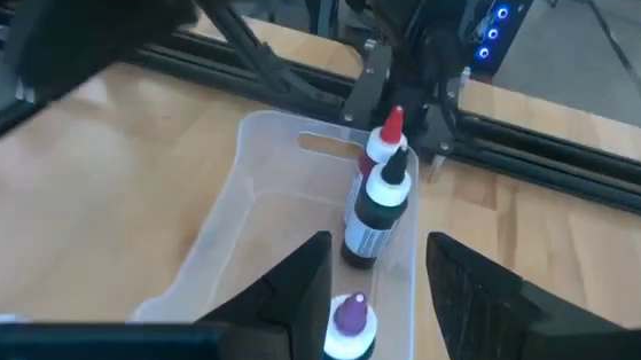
Viewed through the wrist-mounted camera, the cap at pixel (351, 312) is displaced vertically from the gripper's boresight by 4.7 cm down.
The cap at pixel (351, 312) lies ahead of the gripper tips, along the gripper axis, by 3.6 cm.
The left/right displacement of the cap at pixel (351, 312) relative to the tool tip is 0.8 cm to the left.
